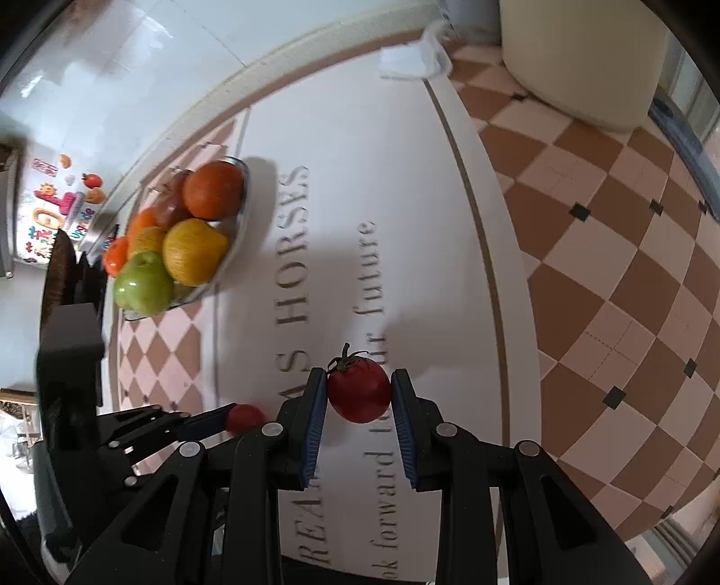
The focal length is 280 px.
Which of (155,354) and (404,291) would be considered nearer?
(404,291)

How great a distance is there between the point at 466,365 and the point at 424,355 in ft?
0.085

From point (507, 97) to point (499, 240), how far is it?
0.476 feet

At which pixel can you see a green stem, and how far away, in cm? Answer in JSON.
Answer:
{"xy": [346, 362], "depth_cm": 11.8}

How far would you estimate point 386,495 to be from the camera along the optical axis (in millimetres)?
151

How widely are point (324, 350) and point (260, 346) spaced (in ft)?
0.189

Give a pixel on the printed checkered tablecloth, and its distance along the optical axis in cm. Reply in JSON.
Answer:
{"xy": [585, 252], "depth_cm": 12.9}

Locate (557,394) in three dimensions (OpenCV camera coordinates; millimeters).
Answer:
(116, 51, 125)

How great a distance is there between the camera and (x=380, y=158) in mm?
196

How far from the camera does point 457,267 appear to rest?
6.35 inches

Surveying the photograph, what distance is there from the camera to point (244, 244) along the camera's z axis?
9.23 inches

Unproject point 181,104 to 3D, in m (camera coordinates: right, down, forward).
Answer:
(-0.284, -0.324, 0.287)

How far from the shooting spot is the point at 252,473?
2.18 inches

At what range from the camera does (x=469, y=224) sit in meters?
0.163

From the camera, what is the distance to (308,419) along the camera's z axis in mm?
81

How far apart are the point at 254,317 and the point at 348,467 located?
13.6cm

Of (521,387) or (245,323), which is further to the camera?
(245,323)

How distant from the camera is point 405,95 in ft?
0.659

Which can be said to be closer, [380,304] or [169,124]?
[380,304]
